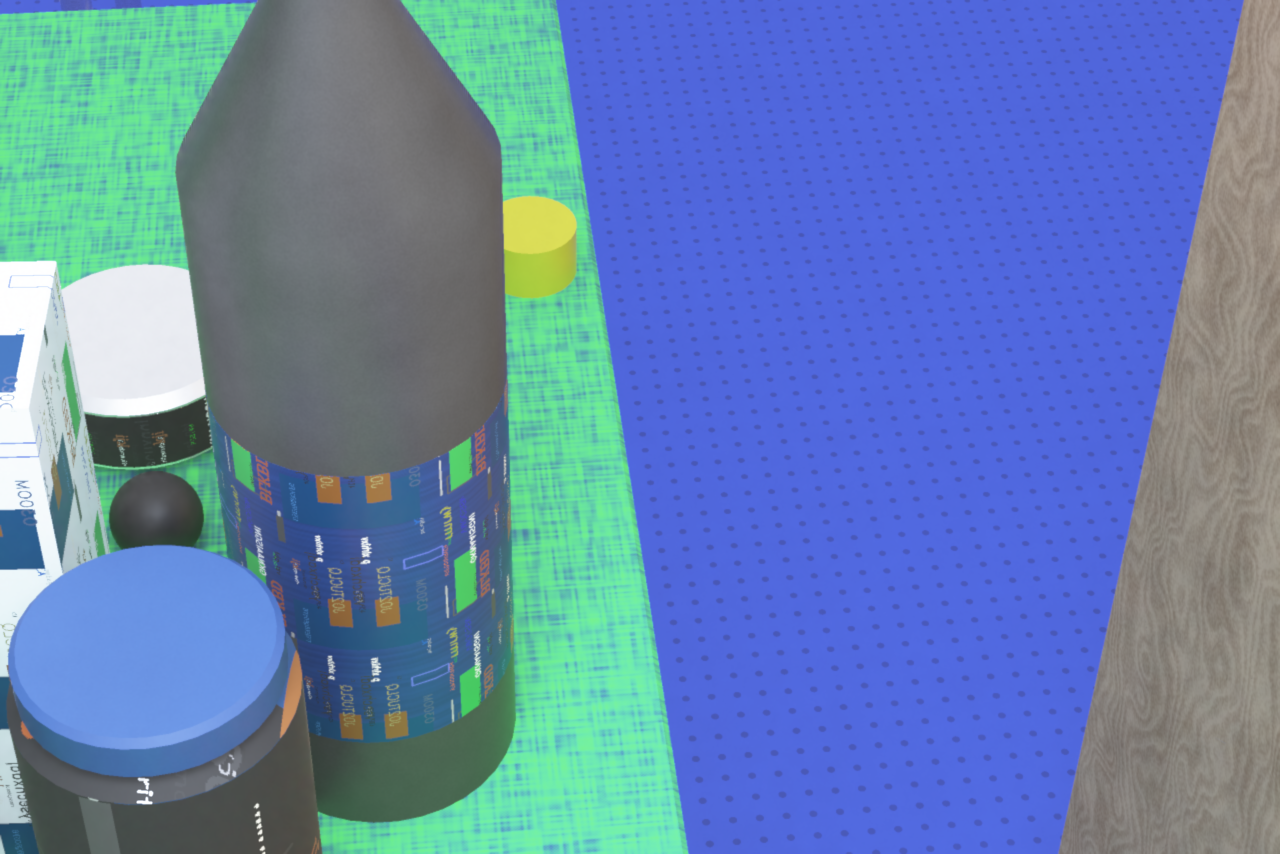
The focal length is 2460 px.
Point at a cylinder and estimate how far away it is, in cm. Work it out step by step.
Position in the image: (538, 246)
Opposite edges: (540, 197), (540, 297)
Size in the image = 297 - 197 = 100 px
Actual size ~ 4.2 cm
Depth = focal length * actual size / size in the image = 2460 * 4.2 / 100 = 103.3 cm
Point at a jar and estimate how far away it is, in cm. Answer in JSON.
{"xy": [161, 711], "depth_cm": 62.8}
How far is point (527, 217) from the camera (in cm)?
98.8
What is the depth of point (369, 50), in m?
0.624
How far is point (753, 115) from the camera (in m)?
2.677
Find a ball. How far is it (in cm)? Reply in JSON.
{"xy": [156, 512], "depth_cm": 85.3}
